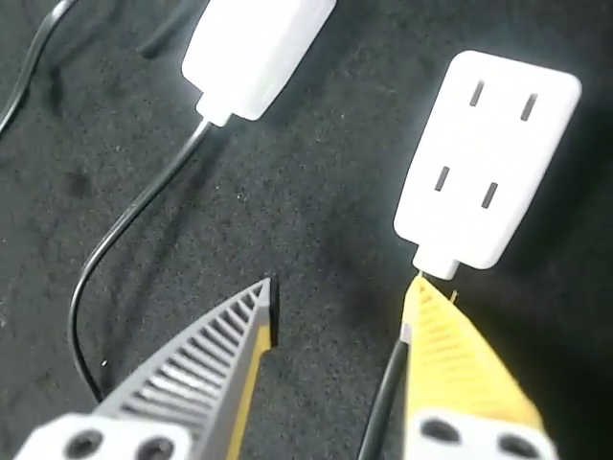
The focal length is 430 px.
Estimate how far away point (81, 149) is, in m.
0.179
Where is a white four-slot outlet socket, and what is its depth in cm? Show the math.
Position in the image: (486, 158)
Endpoints: (438, 277), (521, 62)
Size in pixels = sqrt((521 - 438)^2 + (277 - 62)^2) = 230 px
Real size ≈ 5.6 cm
Distance = focal length * real size / size in pixels = 430 * 5.6 / 230 = 10.5 cm
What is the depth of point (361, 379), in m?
0.139
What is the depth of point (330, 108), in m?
0.141
